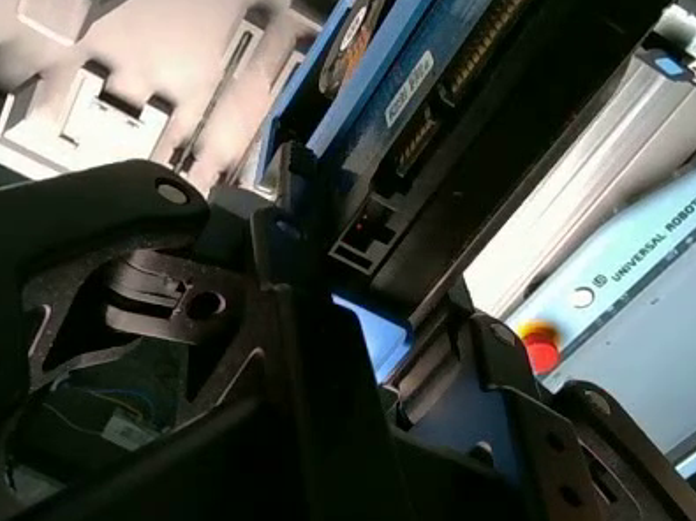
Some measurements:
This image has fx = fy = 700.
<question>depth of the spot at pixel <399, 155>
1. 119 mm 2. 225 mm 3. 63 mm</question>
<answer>1. 119 mm</answer>
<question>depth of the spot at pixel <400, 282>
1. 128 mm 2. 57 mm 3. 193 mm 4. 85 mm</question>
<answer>1. 128 mm</answer>
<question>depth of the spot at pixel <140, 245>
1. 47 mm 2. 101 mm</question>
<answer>2. 101 mm</answer>
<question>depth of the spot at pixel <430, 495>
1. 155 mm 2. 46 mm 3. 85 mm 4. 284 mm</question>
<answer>3. 85 mm</answer>
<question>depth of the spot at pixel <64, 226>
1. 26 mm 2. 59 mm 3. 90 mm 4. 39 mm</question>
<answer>3. 90 mm</answer>
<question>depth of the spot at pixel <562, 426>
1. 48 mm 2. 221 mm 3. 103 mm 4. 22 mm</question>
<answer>3. 103 mm</answer>
